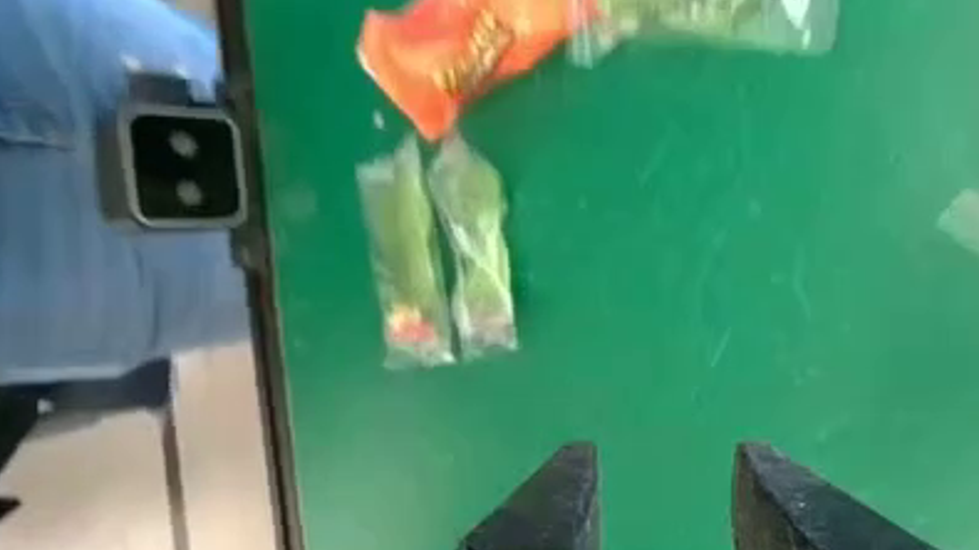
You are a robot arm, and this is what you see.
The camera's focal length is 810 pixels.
**Question:** If the image were displayed upside down on a monitor, which of the pale green twin-pack near (407, 258) or the orange-red packet near (469, 40) would a viewer see further up the screen?
**Answer:** the pale green twin-pack

**Question:** If you cropped rows off the top of the photo one at a time, which of the orange-red packet near (469, 40) or the pale green twin-pack near (407, 258) would disappear first?
**Answer:** the orange-red packet

